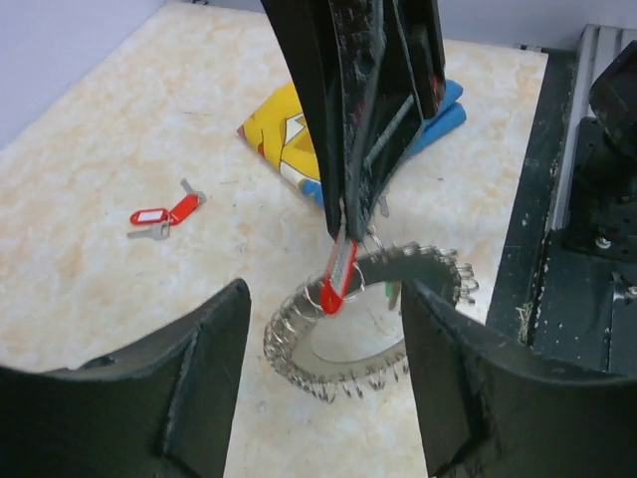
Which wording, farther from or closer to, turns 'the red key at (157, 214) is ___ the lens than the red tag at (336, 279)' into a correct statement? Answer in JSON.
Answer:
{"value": "farther from"}
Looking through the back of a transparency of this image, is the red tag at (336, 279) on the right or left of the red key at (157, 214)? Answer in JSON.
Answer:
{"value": "left"}
